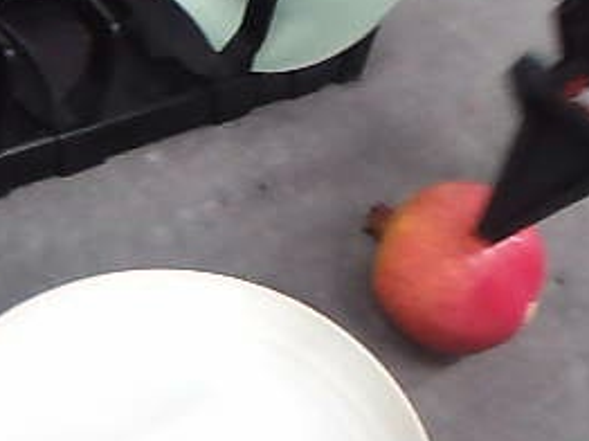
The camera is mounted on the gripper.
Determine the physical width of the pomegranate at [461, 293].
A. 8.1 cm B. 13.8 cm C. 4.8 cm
A
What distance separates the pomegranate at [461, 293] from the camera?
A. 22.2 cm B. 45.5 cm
B
